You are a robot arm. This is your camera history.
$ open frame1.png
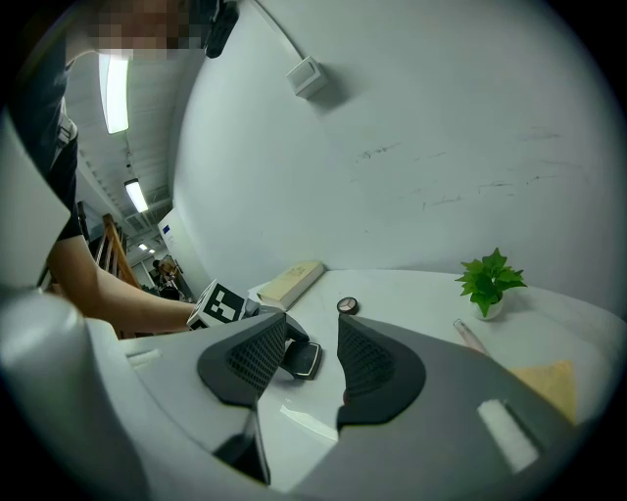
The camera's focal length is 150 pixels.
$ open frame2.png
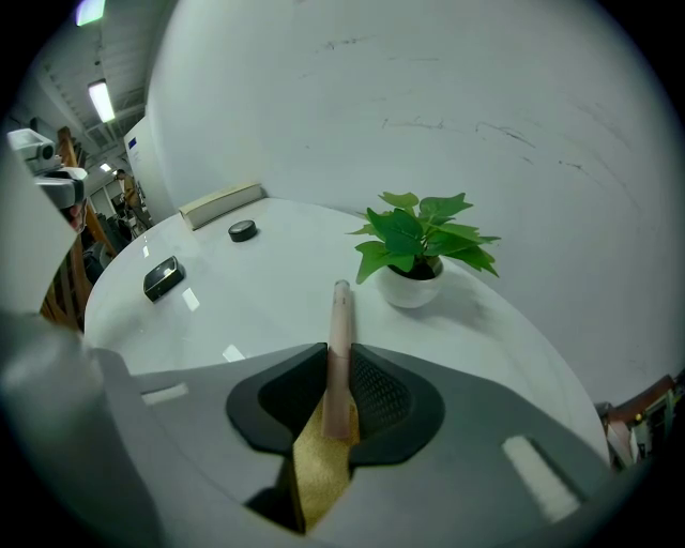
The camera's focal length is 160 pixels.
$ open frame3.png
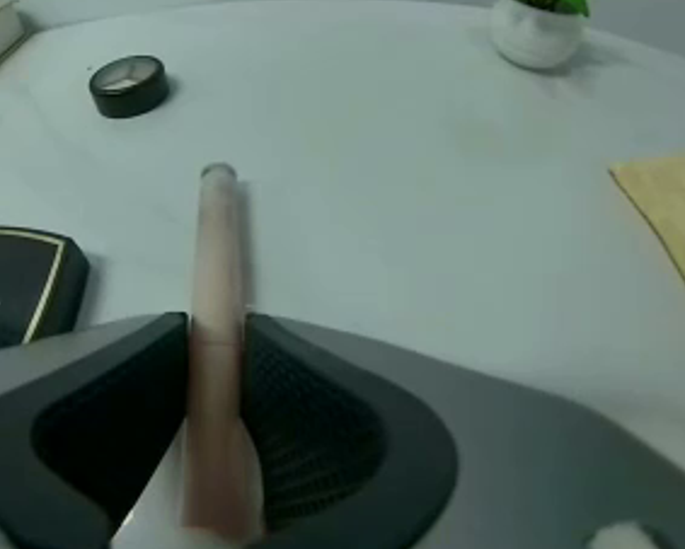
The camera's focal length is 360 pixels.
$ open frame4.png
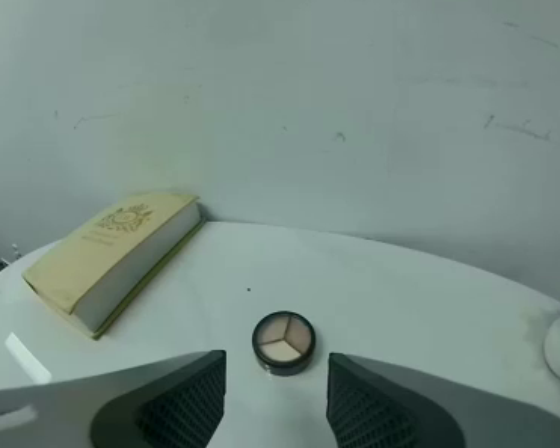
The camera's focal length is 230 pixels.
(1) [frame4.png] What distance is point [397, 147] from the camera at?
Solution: 22.7 centimetres
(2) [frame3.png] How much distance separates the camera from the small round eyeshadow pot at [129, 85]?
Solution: 16.1 centimetres
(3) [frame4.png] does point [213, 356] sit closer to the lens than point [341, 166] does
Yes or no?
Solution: yes
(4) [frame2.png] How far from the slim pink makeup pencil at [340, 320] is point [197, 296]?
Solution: 18.2 centimetres
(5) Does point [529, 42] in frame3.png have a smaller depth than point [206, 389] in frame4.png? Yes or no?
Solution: no
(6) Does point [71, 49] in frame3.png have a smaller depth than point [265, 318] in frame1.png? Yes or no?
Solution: no
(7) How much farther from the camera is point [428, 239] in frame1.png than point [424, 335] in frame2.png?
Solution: 18.9 centimetres
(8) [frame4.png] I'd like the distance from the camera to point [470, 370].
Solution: 13.4 centimetres
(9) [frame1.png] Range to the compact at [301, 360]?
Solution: 22.3 centimetres
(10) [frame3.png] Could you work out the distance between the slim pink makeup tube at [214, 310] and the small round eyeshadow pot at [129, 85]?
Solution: 14.4 centimetres
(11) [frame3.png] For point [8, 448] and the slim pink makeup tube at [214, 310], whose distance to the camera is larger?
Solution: the slim pink makeup tube at [214, 310]
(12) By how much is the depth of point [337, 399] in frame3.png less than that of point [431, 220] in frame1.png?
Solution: 21.3 centimetres
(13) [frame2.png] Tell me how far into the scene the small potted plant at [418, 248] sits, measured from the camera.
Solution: 10.6 centimetres
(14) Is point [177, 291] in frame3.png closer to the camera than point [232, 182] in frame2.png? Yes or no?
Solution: yes
